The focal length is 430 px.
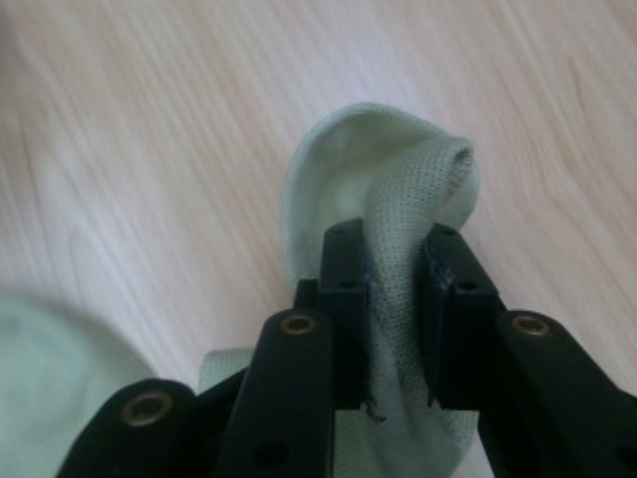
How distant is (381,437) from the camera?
0.090 meters

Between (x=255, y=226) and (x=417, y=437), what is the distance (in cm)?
10.2

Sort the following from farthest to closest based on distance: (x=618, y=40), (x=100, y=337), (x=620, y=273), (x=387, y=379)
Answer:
(x=618, y=40) → (x=620, y=273) → (x=100, y=337) → (x=387, y=379)

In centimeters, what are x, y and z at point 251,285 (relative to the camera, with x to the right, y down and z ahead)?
(-2.5, 1.8, 16.5)

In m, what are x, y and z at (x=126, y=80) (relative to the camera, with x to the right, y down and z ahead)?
(-0.077, -0.063, 0.178)

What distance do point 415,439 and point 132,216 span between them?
128mm

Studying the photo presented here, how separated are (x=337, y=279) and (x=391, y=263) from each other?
1.6cm

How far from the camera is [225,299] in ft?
0.535

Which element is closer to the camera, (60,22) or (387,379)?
(387,379)

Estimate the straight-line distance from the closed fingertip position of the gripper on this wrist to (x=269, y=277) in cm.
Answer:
6.5

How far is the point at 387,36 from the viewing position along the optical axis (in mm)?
192

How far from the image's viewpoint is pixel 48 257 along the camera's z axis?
16.2cm

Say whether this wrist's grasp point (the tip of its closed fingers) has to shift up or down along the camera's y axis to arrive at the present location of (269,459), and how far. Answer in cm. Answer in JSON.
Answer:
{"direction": "down", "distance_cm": 1.9}

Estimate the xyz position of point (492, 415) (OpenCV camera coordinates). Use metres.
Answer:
(0.030, 0.030, 0.073)

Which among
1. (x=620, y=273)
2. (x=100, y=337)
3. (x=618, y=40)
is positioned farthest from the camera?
(x=618, y=40)

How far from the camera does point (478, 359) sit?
0.252 ft

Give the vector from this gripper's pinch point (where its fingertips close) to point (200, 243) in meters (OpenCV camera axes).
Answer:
(-0.060, -0.005, 0.055)

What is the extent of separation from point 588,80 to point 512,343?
18.6cm

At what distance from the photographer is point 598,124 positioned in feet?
0.628

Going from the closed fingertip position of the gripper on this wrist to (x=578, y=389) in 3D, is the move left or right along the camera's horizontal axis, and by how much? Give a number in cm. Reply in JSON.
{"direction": "right", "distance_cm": 1.9}

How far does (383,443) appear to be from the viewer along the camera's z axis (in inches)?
3.56

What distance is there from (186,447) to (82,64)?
17.2 cm

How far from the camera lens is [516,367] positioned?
6.2cm

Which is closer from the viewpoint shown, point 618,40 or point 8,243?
point 8,243

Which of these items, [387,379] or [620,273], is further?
[620,273]

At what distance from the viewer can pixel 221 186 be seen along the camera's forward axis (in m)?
0.172

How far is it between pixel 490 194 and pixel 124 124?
0.151m
